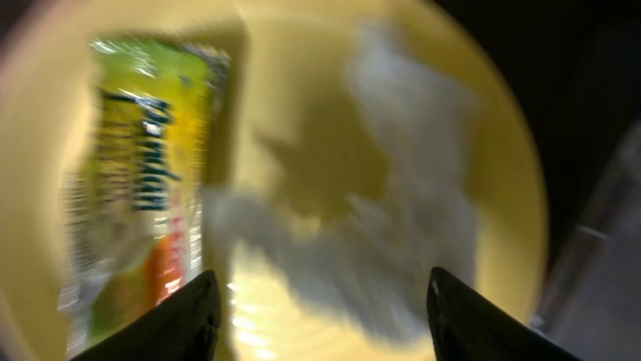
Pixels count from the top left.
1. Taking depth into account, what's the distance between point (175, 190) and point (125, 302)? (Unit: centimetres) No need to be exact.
About 4 centimetres.
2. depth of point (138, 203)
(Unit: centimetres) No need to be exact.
About 11 centimetres.
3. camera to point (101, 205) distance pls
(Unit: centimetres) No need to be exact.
About 11 centimetres.
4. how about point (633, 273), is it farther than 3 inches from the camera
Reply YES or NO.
YES.
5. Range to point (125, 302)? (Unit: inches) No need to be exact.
About 4 inches.
